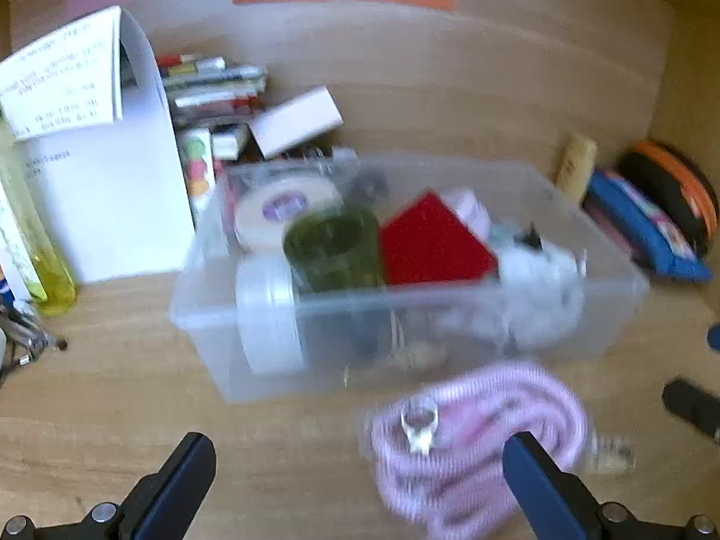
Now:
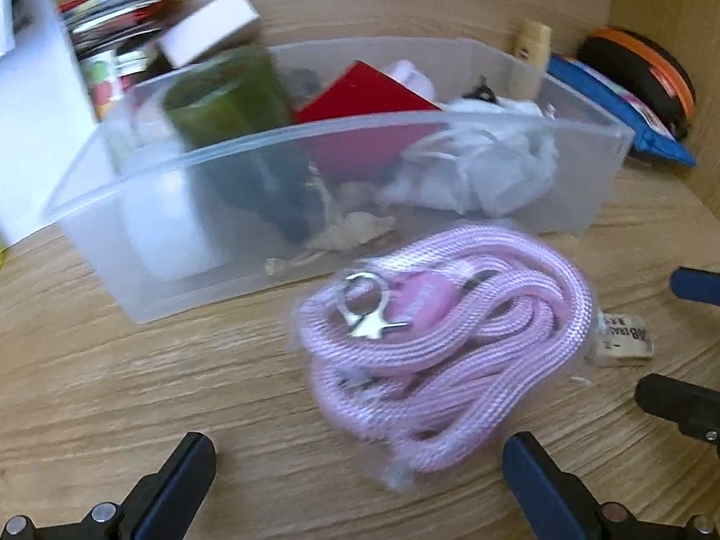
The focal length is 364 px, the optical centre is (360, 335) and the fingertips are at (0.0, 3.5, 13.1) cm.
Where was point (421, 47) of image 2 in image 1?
[483, 174]
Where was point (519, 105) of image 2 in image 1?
[558, 256]
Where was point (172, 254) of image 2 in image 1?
[273, 360]
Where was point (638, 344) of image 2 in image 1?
[622, 463]
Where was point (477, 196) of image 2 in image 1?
[514, 336]
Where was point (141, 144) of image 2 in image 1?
[243, 250]
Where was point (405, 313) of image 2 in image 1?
[448, 434]
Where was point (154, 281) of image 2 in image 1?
[248, 372]
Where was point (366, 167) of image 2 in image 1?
[430, 305]
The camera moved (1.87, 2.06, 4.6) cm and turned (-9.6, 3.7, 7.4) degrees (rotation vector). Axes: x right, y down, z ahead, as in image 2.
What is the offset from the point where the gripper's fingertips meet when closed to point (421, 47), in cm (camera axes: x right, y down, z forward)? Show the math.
Same point in image 1: (483, 174)
Lens distortion: too large to triangulate
Depth ≈ 20.1 cm
Right of the camera ≈ 4.5 cm
Down from the camera ≈ -21.0 cm
Offset = (right, down, depth) - fingertips = (4.5, -21.0, 20.1) - (0.0, 3.5, 13.1) = (4.5, -24.5, 7.0) cm
Would the fingertips close on that exact spot? no
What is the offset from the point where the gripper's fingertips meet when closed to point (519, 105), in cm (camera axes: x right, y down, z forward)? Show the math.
Same point in image 1: (558, 256)
Lens distortion: too large to triangulate
Depth ≈ 14.4 cm
Right of the camera ≈ 8.0 cm
Down from the camera ≈ -11.6 cm
Offset = (right, down, depth) - fingertips = (8.0, -11.6, 14.4) - (0.0, 3.5, 13.1) = (8.0, -15.1, 1.3) cm
Would the fingertips close on that exact spot? no
